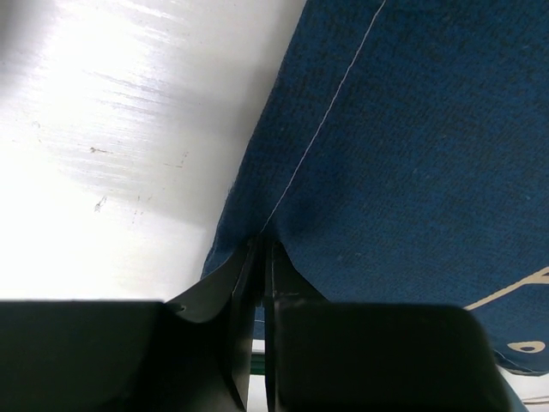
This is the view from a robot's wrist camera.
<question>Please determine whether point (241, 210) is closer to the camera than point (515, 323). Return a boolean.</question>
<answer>true</answer>
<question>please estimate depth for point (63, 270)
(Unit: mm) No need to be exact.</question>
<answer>154 mm</answer>
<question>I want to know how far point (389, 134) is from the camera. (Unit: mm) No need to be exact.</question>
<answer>110 mm</answer>
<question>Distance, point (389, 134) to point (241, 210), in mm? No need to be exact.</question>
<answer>60 mm</answer>
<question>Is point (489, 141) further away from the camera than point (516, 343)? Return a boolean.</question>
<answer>false</answer>
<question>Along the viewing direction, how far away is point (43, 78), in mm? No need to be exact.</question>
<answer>93 mm</answer>
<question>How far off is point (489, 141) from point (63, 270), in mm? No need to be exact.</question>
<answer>182 mm</answer>
